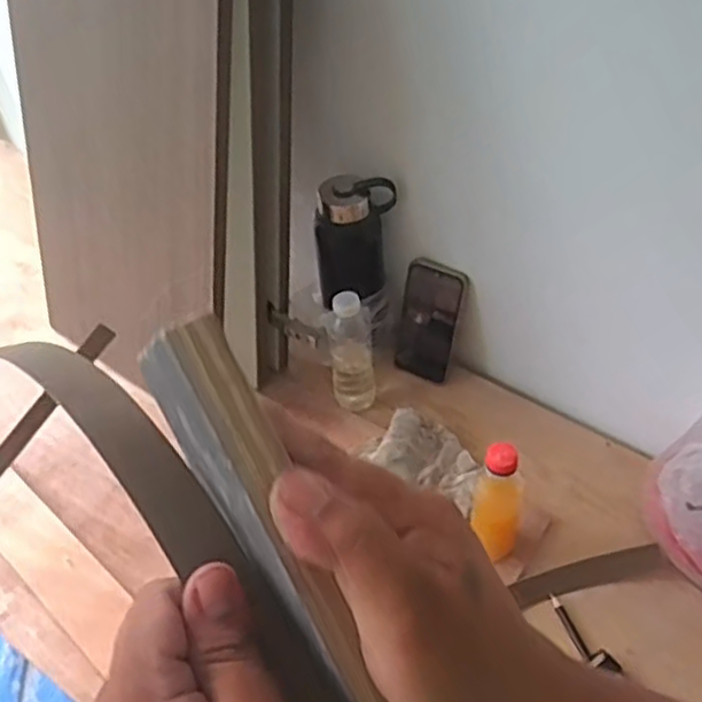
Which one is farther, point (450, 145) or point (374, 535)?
point (450, 145)

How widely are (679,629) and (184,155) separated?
719mm

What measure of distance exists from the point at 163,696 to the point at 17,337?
39.89 inches

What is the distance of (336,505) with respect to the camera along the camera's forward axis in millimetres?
244

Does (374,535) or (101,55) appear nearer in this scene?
(374,535)

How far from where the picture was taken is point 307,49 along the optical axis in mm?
885

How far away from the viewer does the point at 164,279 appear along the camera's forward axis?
2.947 feet

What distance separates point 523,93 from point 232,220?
1.134 feet

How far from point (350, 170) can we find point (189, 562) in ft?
2.475

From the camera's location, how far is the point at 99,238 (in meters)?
0.946

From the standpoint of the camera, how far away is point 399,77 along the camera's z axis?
869mm

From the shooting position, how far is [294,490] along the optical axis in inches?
9.51

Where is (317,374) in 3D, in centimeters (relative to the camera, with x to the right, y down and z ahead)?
(-4.7, 3.3, 104.1)

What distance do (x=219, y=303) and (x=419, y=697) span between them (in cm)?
67.5

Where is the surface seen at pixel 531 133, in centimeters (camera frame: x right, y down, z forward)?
(19.7, -23.8, 81.3)

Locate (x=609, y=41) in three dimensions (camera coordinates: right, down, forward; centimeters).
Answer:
(24.1, -28.8, 69.3)

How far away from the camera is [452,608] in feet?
0.777

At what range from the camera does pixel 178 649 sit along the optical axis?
249mm

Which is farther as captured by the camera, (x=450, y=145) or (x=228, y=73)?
(x=450, y=145)

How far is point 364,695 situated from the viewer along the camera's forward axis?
25.0 centimetres

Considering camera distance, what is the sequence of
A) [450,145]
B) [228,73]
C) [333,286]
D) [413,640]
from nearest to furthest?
1. [413,640]
2. [228,73]
3. [450,145]
4. [333,286]

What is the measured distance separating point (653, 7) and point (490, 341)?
458 mm

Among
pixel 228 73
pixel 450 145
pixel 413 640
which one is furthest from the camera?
pixel 450 145
